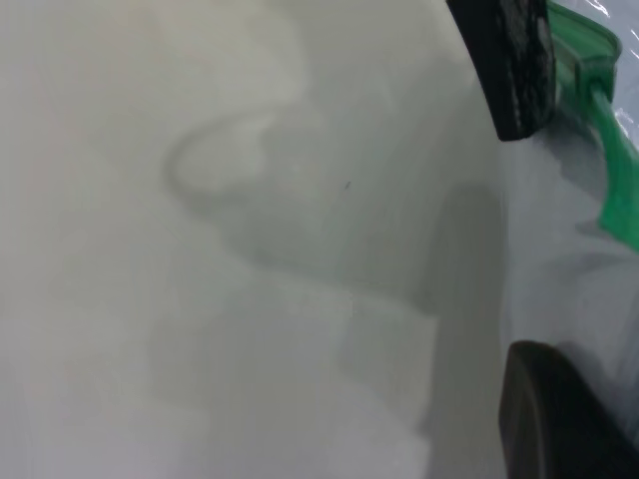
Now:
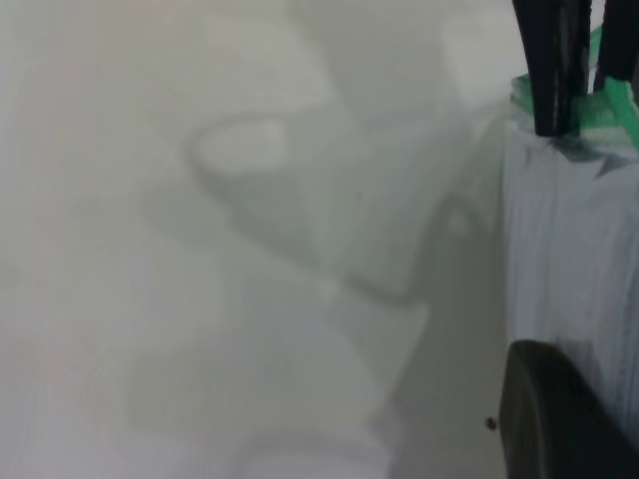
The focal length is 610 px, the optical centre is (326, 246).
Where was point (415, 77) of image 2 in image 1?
[390, 47]
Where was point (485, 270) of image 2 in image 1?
[492, 256]
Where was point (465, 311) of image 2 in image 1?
[476, 305]
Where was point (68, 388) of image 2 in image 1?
[71, 451]
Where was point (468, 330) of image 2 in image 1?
[481, 326]
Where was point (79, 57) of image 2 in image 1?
[31, 86]
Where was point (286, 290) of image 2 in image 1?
[281, 311]
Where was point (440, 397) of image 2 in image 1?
[460, 405]
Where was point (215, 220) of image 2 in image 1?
[196, 244]
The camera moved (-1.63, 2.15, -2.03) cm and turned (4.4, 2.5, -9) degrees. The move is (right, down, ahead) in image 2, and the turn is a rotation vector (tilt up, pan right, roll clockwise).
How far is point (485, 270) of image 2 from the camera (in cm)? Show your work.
Same point in image 1: (492, 256)
Lens distortion: small
Corrected for the turn = (492, 256) rotated by (-4.4, -2.5, 9) degrees = (457, 326)
Disparity in y = 326 - 270 = 56 px
Pixels from centre = 326 - 246 = 80 px
Depth = (focal length * move down - pixels from centre * move ahead) / disparity = (610 * 2.15 - 80 * (-2.03)) / 56 = (1311.5 - (-162.4)) / 56 = 1473.9 / 56 = 26.3 cm
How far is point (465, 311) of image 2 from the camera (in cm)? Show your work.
Same point in image 1: (476, 305)
Lens distortion: small
Corrected for the turn = (476, 305) rotated by (-4.4, -2.5, 9) degrees = (435, 373)
Disparity in y = 373 - 311 = 62 px
Pixels from centre = 373 - 246 = 127 px
Depth = (focal length * move down - pixels from centre * move ahead) / disparity = (610 * 2.15 - 127 * (-2.03)) / 62 = (1311.5 - (-257.81)) / 62 = 1569.31 / 62 = 25.3 cm
